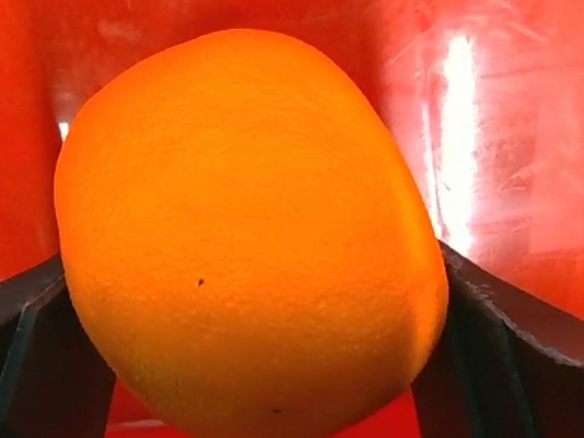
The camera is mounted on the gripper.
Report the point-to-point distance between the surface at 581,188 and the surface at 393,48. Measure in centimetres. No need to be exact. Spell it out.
Six centimetres
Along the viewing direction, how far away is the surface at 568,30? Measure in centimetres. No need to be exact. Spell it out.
Fourteen centimetres
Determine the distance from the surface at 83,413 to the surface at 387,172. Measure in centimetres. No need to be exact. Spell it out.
Seven centimetres
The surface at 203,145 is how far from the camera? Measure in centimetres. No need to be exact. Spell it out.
Nine centimetres
